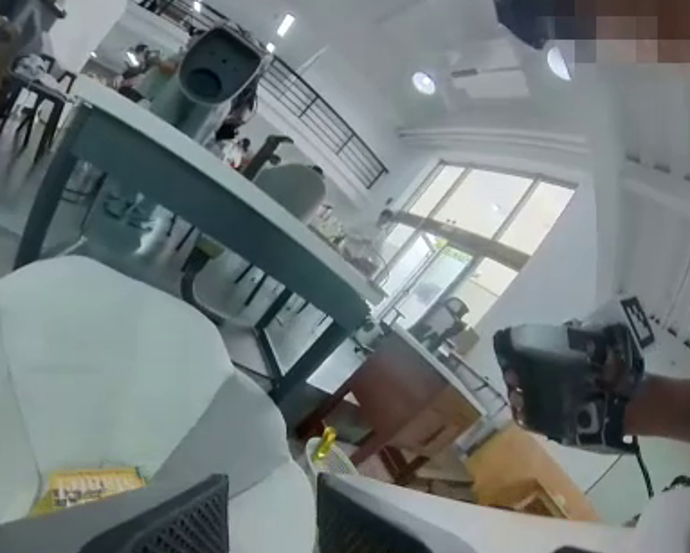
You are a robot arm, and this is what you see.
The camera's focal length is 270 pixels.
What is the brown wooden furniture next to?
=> The brown wooden furniture is next to the long grey table.
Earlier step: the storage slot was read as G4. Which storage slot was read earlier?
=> The storage slot read earlier was G4.
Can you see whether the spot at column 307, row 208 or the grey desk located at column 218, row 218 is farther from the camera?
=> The spot at column 307, row 208
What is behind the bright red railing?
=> The railing is not bright red; it is dark.
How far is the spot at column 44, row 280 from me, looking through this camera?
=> 257 mm
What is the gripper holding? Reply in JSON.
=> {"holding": null}
